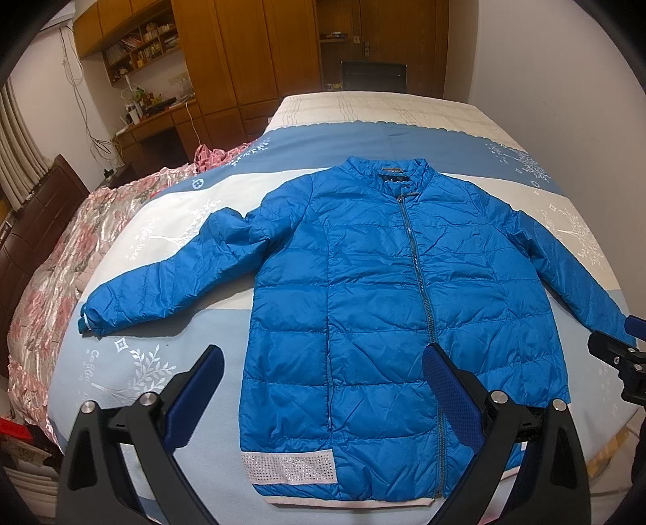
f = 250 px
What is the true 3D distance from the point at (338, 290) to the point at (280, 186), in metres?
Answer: roughly 0.259 metres
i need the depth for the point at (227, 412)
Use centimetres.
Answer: roughly 25.6 centimetres
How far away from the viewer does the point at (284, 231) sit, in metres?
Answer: roughly 0.377 metres
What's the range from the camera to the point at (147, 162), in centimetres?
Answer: roughly 198.4 centimetres
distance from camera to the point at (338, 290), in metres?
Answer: roughly 0.315 metres
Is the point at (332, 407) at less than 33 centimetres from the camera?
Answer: yes
